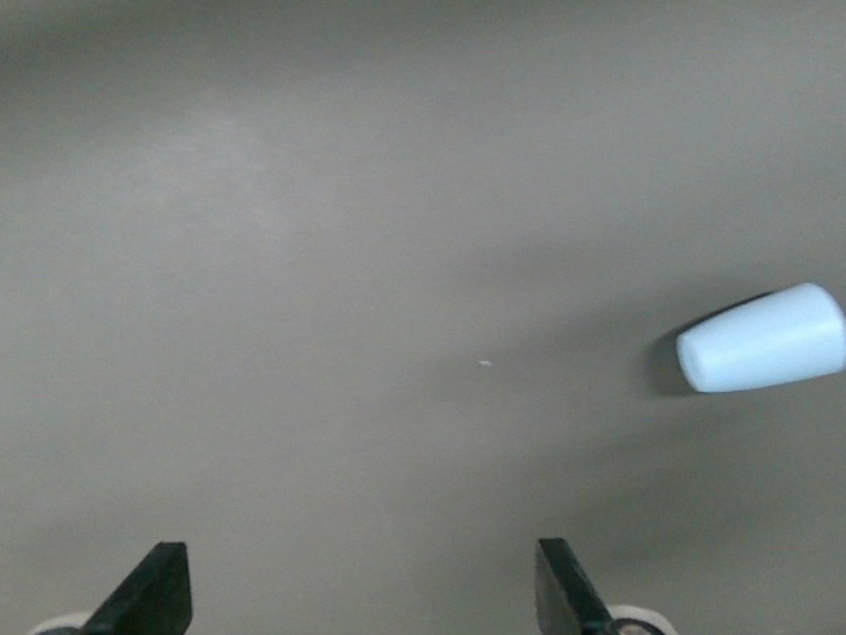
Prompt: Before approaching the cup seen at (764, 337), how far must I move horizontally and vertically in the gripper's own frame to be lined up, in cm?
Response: 29.6cm to the right, 4.9cm up.

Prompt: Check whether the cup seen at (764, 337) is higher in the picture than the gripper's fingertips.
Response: Yes.

